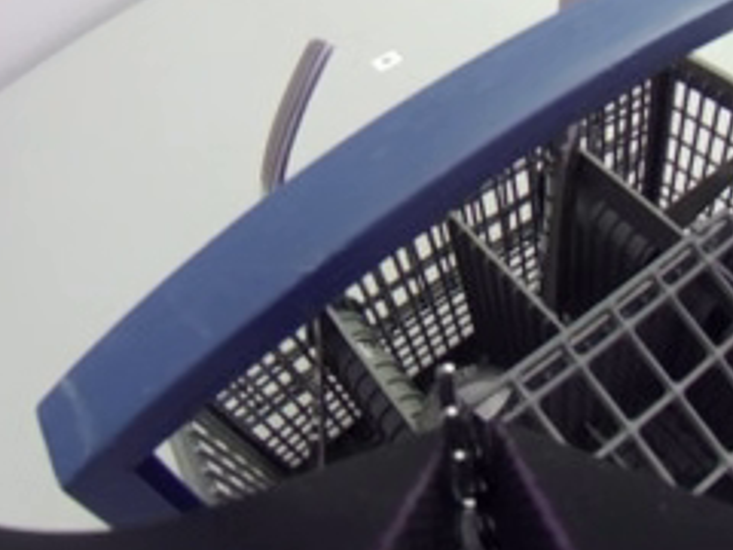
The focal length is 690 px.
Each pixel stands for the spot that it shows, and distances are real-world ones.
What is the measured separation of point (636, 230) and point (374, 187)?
0.150m

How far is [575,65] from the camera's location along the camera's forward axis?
0.309 feet

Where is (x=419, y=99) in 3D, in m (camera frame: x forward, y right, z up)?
(0.098, 0.007, 0.025)

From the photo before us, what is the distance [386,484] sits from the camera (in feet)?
0.235

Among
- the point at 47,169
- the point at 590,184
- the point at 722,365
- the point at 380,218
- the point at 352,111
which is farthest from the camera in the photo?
the point at 47,169

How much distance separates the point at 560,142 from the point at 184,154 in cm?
29.3

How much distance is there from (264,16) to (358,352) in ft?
1.271

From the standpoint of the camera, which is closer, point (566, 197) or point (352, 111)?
point (566, 197)

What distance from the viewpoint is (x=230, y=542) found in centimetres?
5.5

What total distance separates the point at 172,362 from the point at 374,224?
33mm

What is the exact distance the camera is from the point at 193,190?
42.2cm

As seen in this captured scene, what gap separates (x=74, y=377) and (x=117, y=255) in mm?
334

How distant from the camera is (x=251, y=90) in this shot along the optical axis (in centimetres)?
46.4

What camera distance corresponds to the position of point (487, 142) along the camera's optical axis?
9.1 cm

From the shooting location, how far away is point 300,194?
0.095 metres

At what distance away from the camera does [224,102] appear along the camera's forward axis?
465 mm

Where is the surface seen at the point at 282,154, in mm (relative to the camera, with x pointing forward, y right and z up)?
(187, -23, 33)

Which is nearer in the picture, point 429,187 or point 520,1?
point 429,187

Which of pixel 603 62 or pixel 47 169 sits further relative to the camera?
pixel 47 169

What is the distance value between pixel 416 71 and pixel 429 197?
0.362 m

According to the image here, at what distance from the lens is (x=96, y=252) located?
1.366 ft

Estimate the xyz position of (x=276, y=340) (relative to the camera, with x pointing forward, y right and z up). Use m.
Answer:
(0.092, -0.012, -0.009)

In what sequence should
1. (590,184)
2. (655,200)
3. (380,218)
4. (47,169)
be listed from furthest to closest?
(47,169) → (655,200) → (590,184) → (380,218)
